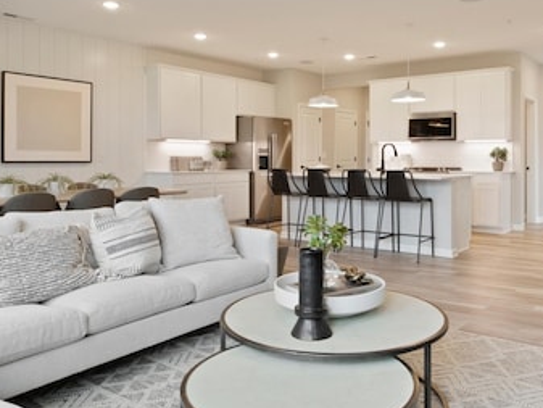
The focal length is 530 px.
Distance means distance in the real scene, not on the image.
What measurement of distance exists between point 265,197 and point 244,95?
5.65 feet

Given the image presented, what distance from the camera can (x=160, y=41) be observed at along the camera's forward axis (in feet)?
23.3

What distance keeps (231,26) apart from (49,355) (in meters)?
4.70

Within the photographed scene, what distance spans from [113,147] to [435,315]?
231 inches

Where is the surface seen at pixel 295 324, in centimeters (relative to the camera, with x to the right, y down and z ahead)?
(10, 47, 211)

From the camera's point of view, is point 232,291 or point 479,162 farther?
point 479,162

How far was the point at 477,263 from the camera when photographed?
17.9ft

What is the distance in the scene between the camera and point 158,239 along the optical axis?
3.31 metres

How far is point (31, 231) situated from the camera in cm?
288

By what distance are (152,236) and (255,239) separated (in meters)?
0.75

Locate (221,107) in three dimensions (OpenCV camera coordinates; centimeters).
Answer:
(-78, -154, 830)

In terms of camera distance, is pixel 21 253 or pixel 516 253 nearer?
pixel 21 253

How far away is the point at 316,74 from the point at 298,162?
1721 millimetres

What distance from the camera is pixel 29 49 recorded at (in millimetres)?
6300

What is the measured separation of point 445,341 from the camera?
3.19 m

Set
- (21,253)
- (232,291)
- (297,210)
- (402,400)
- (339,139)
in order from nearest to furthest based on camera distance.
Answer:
(402,400) → (21,253) → (232,291) → (297,210) → (339,139)

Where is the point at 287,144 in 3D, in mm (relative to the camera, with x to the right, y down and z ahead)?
(296, -1058, 9162)

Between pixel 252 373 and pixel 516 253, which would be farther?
pixel 516 253

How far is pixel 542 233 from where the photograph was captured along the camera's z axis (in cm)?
752

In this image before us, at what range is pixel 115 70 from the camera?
7.19 meters

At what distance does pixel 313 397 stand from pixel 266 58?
7.15 meters

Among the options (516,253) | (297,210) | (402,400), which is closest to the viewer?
(402,400)

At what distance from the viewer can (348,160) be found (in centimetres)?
1022
